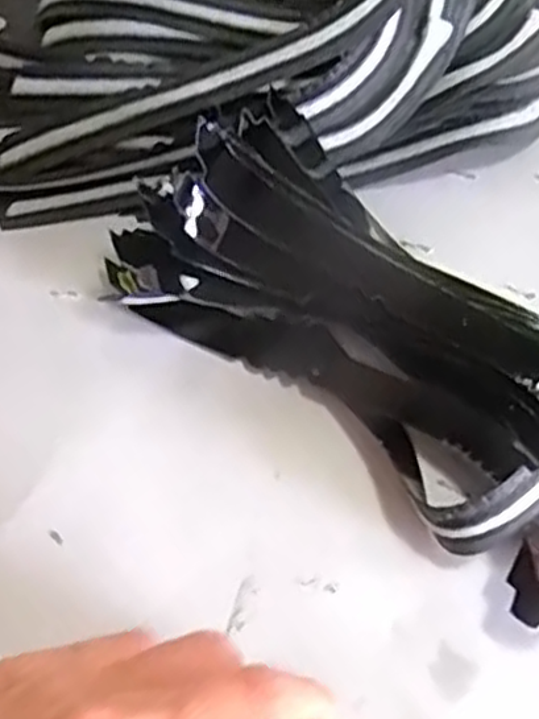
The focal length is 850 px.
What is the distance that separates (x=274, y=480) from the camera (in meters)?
0.291

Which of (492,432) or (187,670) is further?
(492,432)

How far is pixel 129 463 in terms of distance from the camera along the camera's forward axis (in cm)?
29.1

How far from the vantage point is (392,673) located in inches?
10.20

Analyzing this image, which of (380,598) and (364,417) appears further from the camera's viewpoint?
(364,417)

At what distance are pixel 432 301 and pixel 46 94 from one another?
6.98 inches

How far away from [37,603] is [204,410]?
0.290 ft

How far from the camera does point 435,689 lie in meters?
0.257

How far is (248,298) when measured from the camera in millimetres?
308

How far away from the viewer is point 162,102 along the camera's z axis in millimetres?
341

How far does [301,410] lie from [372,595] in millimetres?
70

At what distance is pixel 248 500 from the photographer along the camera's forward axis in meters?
0.287

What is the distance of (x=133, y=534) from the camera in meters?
0.280

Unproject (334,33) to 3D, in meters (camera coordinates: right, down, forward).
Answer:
(0.024, -0.121, 0.333)

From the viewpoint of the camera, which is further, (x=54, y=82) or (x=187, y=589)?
(x=54, y=82)

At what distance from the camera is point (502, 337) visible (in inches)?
11.83

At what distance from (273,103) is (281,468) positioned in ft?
0.467

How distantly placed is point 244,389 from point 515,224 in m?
0.134

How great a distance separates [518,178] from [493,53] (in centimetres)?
5.0

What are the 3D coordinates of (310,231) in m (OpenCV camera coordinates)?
(0.014, -0.044, 0.299)

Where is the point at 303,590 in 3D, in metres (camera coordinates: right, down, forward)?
(0.011, 0.075, 0.272)

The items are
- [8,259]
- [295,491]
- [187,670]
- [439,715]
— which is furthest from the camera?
[8,259]

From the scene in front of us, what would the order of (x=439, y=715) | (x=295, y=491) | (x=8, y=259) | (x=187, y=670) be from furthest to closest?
1. (x=8, y=259)
2. (x=295, y=491)
3. (x=439, y=715)
4. (x=187, y=670)
